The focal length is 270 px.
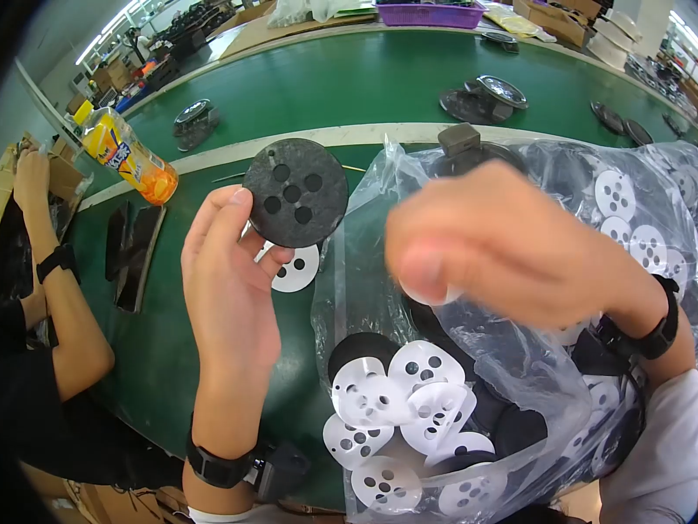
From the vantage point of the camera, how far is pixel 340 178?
0.14 meters

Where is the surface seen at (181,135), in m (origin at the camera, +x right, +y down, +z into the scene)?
(-0.335, -0.243, 0.410)

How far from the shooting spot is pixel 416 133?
0.29 metres

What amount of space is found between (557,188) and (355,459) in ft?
1.01

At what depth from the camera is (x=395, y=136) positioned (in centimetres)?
30.0

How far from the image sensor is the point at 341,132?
31.8 cm

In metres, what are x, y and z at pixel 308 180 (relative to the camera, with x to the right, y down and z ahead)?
(-0.023, -0.045, 0.145)

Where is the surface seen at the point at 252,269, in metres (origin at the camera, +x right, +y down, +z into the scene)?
(-0.067, 0.005, 0.180)

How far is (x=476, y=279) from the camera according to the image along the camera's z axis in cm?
8.1

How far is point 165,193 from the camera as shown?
1.090ft

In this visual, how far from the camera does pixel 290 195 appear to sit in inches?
5.84

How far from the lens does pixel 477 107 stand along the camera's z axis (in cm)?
30.0

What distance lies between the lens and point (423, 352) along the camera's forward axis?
0.20 metres

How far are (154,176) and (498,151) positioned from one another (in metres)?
0.45

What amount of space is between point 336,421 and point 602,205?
13.29 inches
